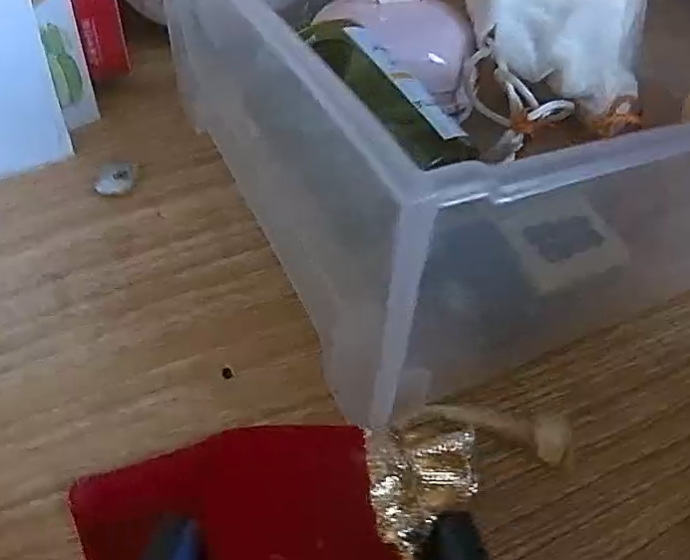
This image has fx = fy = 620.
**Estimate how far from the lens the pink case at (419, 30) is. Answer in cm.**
18.9 centimetres

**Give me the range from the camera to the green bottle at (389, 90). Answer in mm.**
145 millimetres

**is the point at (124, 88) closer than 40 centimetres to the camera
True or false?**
true

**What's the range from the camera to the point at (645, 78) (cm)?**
26.7 centimetres

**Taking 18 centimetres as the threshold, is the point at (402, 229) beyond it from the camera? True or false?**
false

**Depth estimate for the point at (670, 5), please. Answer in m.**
0.271 metres

